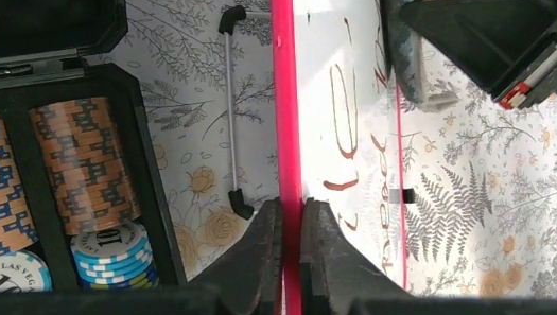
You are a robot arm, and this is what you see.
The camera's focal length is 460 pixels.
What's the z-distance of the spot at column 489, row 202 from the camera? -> approximately 0.492 m
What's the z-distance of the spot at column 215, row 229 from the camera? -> approximately 0.342 m
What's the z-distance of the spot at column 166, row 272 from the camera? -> approximately 0.268 m
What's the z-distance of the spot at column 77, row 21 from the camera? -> approximately 0.248 m
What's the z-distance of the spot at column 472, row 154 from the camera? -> approximately 0.477 m
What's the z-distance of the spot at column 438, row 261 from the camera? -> approximately 0.454 m
